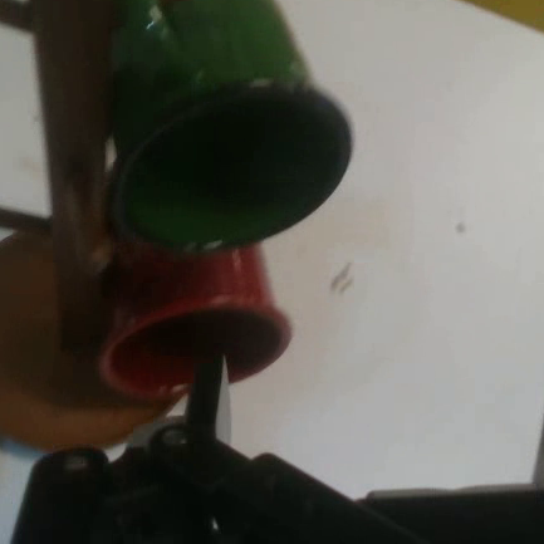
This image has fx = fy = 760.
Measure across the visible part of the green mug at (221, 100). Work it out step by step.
Actual span ≈ 7.3 cm
Edge pixels: (113, 99), (332, 102)
Span in the image = sqrt((332 - 113)^2 + (102 - 99)^2) = 219 px
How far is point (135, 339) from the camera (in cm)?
41.2
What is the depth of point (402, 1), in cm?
66.3
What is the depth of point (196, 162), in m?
0.322
